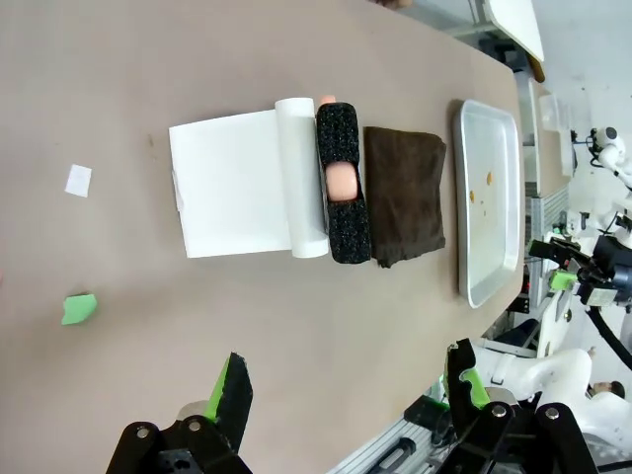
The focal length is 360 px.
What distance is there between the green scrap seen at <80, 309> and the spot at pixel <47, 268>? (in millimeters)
roughly 38 millimeters
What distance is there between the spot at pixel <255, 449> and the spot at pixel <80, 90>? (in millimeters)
roughly 367 millimeters
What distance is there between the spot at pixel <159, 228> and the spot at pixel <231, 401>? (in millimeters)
roughly 181 millimeters
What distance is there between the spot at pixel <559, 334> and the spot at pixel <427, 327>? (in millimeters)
roughly 2325 millimeters
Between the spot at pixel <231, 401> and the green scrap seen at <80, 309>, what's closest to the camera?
the spot at pixel <231, 401>
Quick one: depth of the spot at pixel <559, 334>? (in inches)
roughly 84.2 inches
